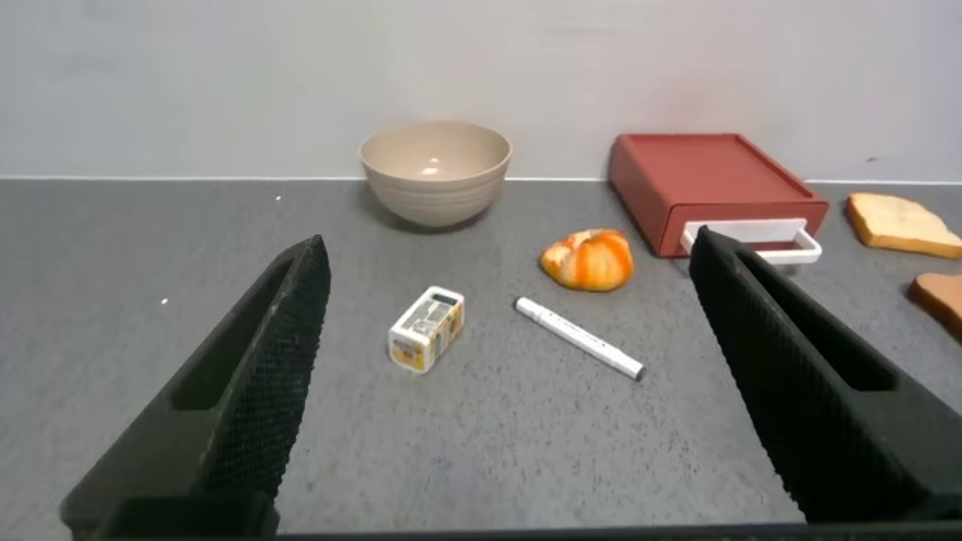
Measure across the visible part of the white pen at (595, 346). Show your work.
Actual size ~ 14.6 cm
Endpoints: (516, 300), (642, 374)
Size in the image = sqrt((642 - 516)**2 + (374 - 300)**2) = 146 px
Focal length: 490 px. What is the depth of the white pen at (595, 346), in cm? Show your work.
Depth = focal length * actual size / size in the image = 490 * 14.6 / 146 = 49.0 cm
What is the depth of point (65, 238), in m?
0.629
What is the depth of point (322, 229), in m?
0.655
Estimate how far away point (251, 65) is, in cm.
68.1
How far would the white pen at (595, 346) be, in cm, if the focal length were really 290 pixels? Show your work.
Depth = focal length * actual size / size in the image = 290 * 14.6 / 146 = 29.0 cm
